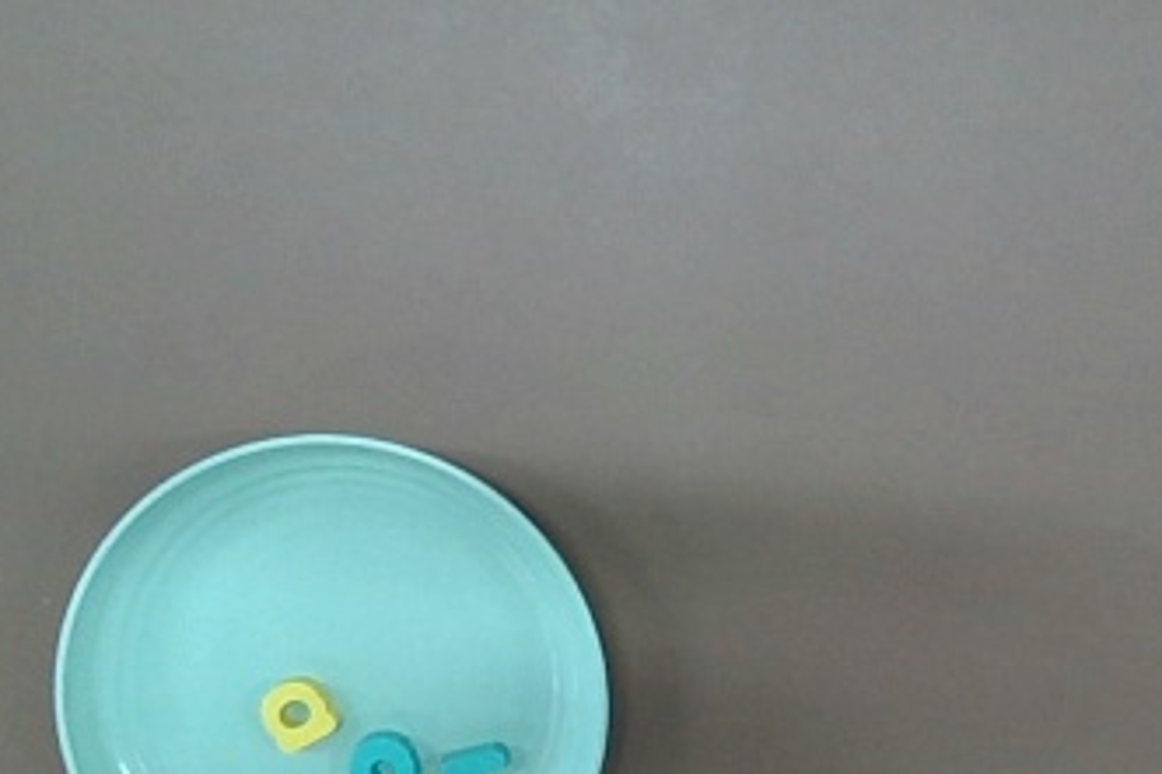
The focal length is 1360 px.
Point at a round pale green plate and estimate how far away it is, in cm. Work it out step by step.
Pixel: (351, 565)
Edges: (57, 698), (607, 698)
Span in the image = 607 - 57 = 550 px
Actual span ≈ 19.8 cm
Depth = focal length · actual span / span in the image = 1360 · 19.8 / 550 = 49.0 cm
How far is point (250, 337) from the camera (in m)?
0.493
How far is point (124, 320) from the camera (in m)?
0.490
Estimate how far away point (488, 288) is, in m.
0.492
